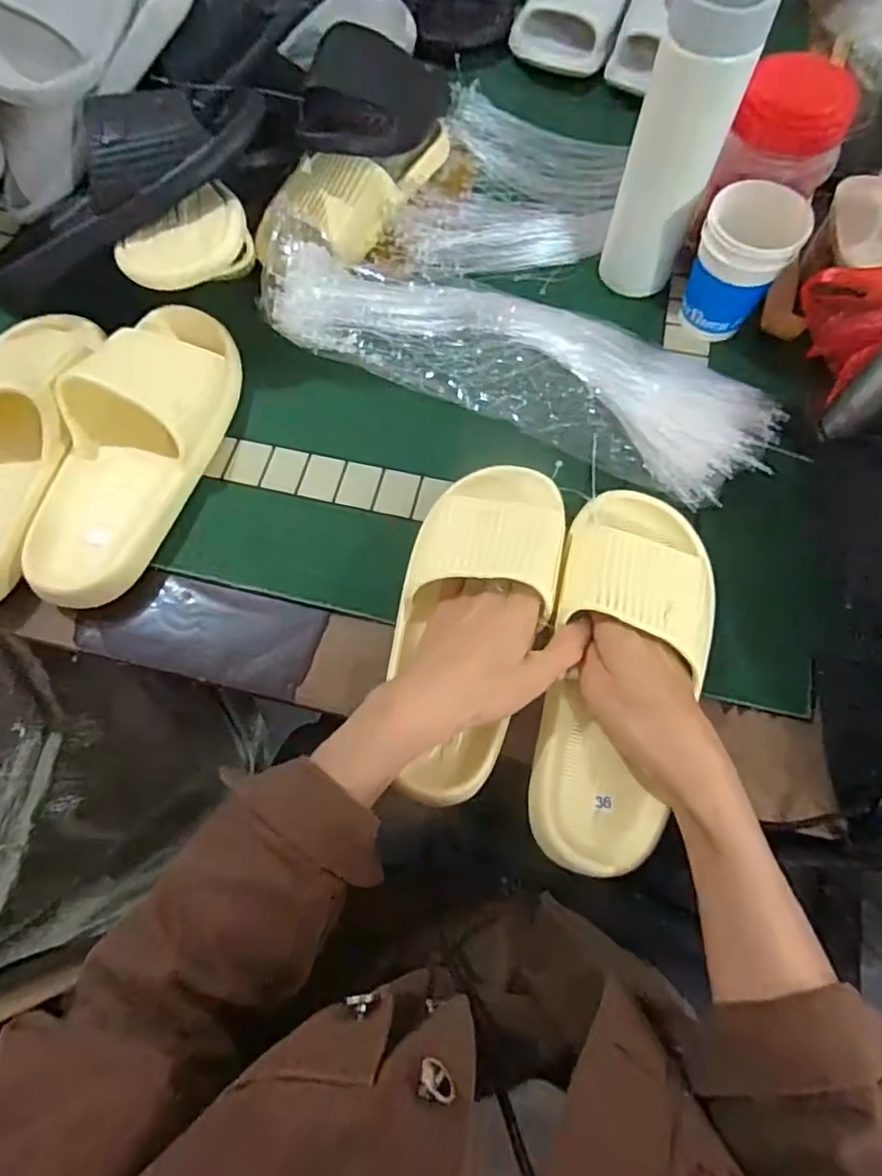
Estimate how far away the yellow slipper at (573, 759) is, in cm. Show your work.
Edge pixels: (654, 497), (594, 879)
True size parallel to the image plane ≈ 24.6 cm
Size in pixels = √((654 - 594)² + (879 - 497)²) = 387 px
Focal length ≈ 610 px
Distance from the camera = focal length × true size / size in pixels = 610 × 24.6 / 387 = 38.8 cm
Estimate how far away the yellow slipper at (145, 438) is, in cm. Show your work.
Edge pixels: (201, 310), (33, 591)
True size parallel to the image plane ≈ 24.7 cm
Size in pixels = √((201 - 33)² + (591 - 310)²) = 327 px
Distance from the camera = focal length × true size / size in pixels = 610 × 24.7 / 327 = 46.1 cm
